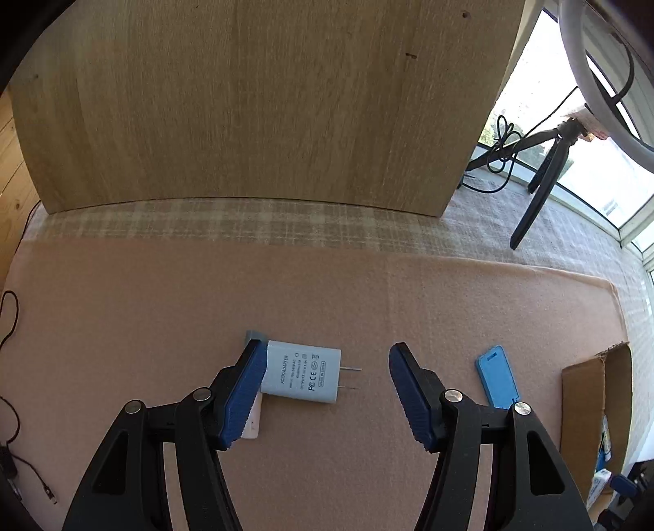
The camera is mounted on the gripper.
Input: Roughly how far is the blue phone stand at (x=496, y=382) from point (x=498, y=123) in the actual scene, in inches?
Output: A straight line from the blue phone stand at (x=496, y=382) to point (x=498, y=123) would be 11.1 inches long.
Input: Distance of the wooden panel at (x=254, y=106) from the lens, in inches?
Output: The range from the camera to the wooden panel at (x=254, y=106) is 5.8 inches.
Input: At what distance from the camera does the blue phone stand at (x=496, y=382) appear, in inches?
Output: The distance between the camera and the blue phone stand at (x=496, y=382) comes out to 6.4 inches.
Input: closer to camera: point (x=449, y=219) or the white power adapter at (x=301, y=377)?
Output: Comparing point (x=449, y=219) and the white power adapter at (x=301, y=377), the smaller distance from the camera belongs to the white power adapter at (x=301, y=377).
Input: Which of point (x=498, y=123) and point (x=242, y=90) is at the greater distance from the camera?
Output: Of point (x=498, y=123) and point (x=242, y=90), the one with the larger depth is point (x=498, y=123).
